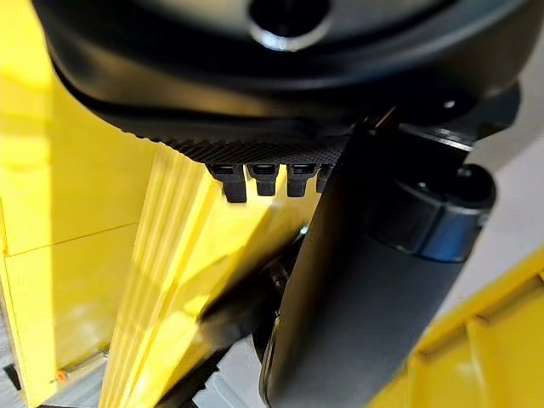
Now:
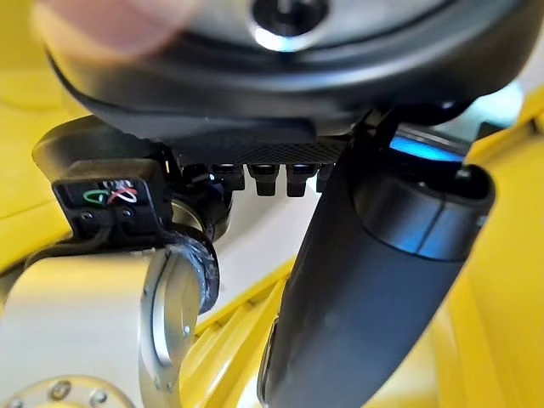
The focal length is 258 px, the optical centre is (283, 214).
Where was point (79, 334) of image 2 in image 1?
out of view
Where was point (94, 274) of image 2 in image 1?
out of view
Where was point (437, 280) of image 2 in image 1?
on the gripper
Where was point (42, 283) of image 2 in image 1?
out of view
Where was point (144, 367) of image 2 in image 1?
out of view
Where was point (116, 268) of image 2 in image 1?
out of view
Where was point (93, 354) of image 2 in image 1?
out of view
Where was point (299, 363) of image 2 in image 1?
on the gripper
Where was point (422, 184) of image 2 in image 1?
on the gripper
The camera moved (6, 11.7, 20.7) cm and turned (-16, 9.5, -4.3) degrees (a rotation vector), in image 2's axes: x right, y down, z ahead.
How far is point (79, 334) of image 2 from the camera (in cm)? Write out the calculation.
Match in image 1: out of view, so can't triangulate
Depth ≈ 7.5 cm
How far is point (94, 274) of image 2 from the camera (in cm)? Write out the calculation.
Match in image 1: out of view, so can't triangulate
Depth ≈ 8.3 cm
